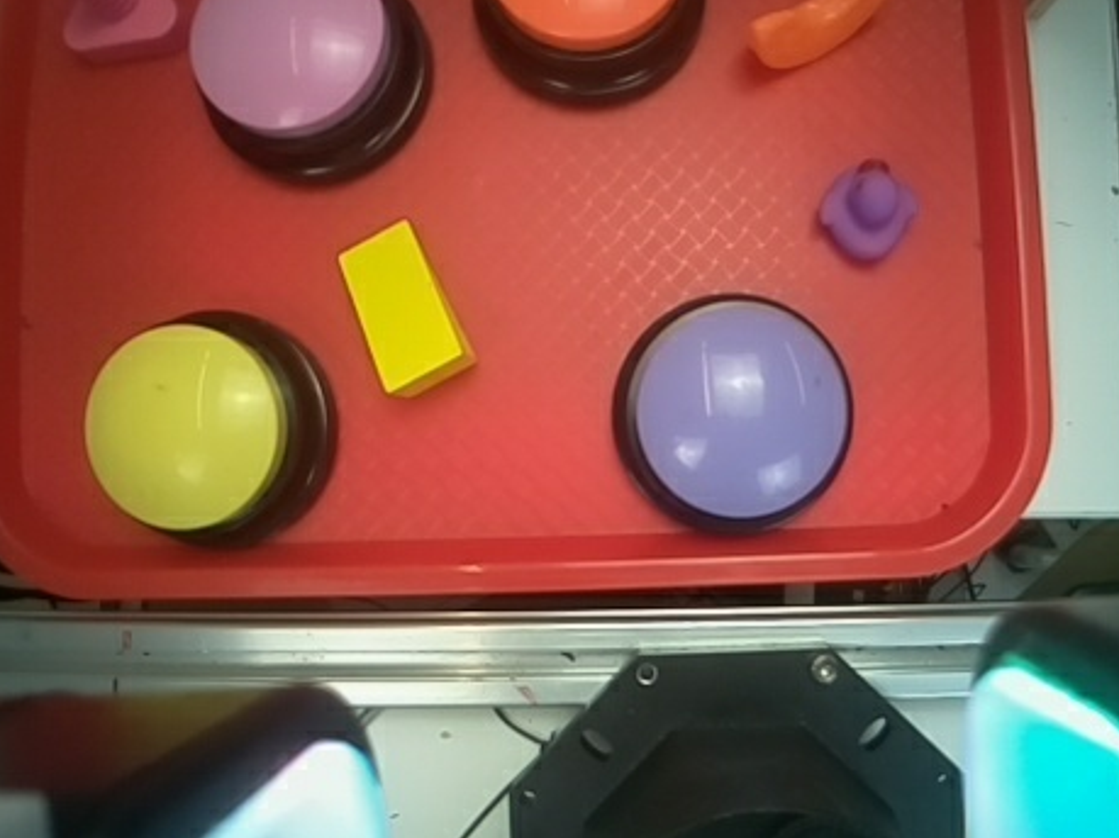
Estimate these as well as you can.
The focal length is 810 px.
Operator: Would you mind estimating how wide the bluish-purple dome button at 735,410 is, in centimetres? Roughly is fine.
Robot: Around 8 centimetres.
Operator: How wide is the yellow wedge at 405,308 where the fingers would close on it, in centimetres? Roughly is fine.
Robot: Around 3 centimetres.
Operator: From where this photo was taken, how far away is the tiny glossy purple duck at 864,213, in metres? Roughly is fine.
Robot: Around 0.28 metres.
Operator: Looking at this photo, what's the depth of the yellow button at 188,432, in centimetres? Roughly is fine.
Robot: Around 26 centimetres.
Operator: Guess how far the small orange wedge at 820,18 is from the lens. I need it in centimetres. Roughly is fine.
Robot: Around 28 centimetres.
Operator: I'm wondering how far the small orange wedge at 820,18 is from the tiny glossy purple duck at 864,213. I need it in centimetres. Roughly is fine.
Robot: Around 7 centimetres.
